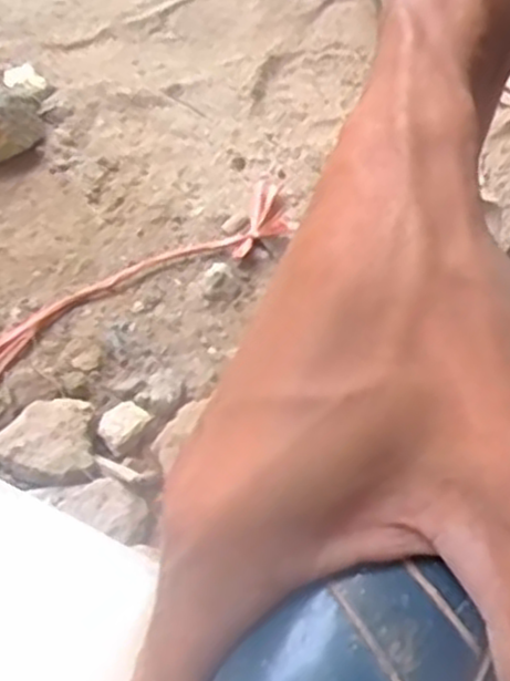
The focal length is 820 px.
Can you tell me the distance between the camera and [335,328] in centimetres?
17.4

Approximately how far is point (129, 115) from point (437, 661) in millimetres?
547

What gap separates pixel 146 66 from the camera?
676 millimetres

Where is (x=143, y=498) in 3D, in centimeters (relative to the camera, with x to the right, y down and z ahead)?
(-5.2, 7.5, 39.5)

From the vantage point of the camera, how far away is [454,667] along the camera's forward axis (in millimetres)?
157

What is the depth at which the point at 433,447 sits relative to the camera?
16.5 centimetres

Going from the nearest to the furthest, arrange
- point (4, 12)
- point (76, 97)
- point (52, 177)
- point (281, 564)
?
point (281, 564), point (52, 177), point (76, 97), point (4, 12)

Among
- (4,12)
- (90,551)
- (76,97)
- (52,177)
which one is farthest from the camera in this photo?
(4,12)

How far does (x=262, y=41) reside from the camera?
0.690 metres

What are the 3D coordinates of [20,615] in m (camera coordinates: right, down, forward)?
(-0.071, 0.084, 0.259)

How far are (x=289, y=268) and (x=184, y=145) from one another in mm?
440

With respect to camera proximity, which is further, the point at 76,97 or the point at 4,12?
the point at 4,12

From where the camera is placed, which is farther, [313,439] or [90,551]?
[90,551]

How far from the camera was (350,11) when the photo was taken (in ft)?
2.302

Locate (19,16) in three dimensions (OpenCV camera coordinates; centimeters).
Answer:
(-20.7, -28.8, 73.6)

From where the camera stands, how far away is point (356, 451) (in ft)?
0.545

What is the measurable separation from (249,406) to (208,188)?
418 millimetres

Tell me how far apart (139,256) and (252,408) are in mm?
366

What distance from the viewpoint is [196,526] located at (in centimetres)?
16.8

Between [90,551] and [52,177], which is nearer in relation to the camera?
[90,551]

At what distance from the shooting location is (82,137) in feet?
2.033

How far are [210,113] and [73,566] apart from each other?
44.4 centimetres

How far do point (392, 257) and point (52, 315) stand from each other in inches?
13.40
